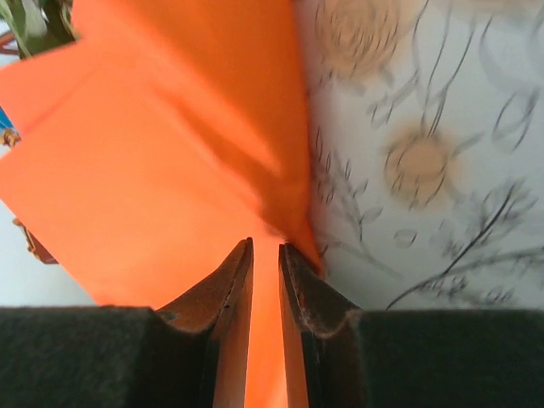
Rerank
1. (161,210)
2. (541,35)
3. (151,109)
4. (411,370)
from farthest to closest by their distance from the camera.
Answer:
(161,210), (151,109), (541,35), (411,370)

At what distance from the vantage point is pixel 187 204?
0.610 feet

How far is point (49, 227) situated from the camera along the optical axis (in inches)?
10.52

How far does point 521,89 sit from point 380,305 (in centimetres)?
7.4

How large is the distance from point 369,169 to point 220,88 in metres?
0.055

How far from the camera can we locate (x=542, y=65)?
6.5cm

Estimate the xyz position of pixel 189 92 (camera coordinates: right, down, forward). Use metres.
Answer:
(-0.029, -0.040, 0.132)

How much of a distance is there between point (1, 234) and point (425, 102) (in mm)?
893

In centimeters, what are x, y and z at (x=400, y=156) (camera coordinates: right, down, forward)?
(3.3, -1.2, 9.4)

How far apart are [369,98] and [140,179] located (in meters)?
0.141

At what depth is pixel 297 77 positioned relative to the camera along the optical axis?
0.113 metres

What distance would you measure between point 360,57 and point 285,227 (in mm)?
64

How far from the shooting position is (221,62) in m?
0.117

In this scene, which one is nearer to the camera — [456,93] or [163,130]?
[456,93]

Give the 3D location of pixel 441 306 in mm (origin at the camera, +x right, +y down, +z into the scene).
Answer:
(45, 27, 99)

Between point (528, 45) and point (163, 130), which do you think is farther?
point (163, 130)

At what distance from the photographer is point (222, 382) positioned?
61 millimetres

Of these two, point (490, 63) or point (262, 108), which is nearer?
point (490, 63)

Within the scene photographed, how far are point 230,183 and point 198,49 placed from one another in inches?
1.97

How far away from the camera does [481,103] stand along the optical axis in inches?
2.95

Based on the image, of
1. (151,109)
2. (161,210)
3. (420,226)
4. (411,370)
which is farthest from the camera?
(161,210)

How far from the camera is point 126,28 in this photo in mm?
126

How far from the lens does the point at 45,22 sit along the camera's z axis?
218mm
